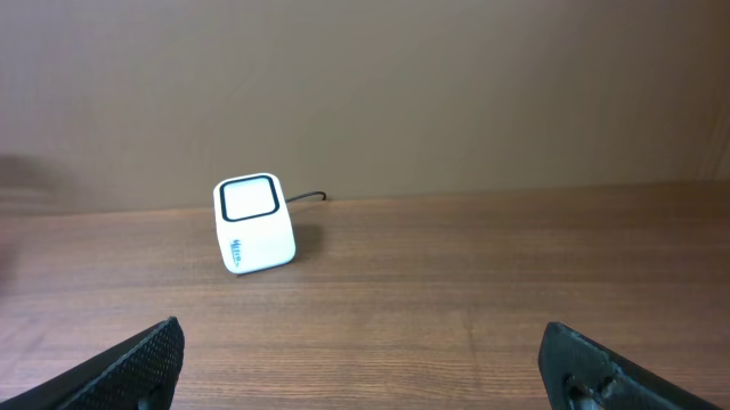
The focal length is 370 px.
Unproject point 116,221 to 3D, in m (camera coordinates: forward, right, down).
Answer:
(0.639, -0.425, 0.030)

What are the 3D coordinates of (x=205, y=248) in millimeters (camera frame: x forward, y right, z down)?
(528, -222, 64)

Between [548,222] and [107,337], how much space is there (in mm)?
549

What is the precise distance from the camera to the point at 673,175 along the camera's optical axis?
572 mm

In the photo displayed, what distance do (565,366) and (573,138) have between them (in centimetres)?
56.6

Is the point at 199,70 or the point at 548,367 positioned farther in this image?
the point at 199,70

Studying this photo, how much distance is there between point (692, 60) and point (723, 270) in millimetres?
294

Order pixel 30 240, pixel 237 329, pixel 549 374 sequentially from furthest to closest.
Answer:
pixel 30 240 → pixel 237 329 → pixel 549 374

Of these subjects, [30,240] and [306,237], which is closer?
[306,237]

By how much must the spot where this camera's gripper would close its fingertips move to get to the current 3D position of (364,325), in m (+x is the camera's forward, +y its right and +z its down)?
(0.269, 0.003, 0.084)

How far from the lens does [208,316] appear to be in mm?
396

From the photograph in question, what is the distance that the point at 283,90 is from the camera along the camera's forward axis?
56.2 centimetres

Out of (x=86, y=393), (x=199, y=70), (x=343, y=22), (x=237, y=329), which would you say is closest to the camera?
(x=86, y=393)

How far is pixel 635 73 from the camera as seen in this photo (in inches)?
20.07

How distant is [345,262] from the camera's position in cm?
46.6

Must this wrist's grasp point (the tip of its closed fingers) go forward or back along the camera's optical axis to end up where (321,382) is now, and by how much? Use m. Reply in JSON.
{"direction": "forward", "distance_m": 0.213}

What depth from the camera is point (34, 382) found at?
0.334 metres

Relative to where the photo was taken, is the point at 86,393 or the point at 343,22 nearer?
the point at 86,393

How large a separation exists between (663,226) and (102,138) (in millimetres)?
857

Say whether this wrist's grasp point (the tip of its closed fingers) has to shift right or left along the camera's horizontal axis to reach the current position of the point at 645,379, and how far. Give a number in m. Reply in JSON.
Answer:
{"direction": "right", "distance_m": 0.050}

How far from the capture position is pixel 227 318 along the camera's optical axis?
390 mm

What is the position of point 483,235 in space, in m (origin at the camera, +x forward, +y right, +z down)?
(0.494, 0.163, 0.041)

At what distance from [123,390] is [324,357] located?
11.01 inches

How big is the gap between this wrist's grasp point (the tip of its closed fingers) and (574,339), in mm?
49

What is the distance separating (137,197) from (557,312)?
0.684 meters

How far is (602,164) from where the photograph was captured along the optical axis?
573 mm

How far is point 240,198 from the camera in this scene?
485 mm
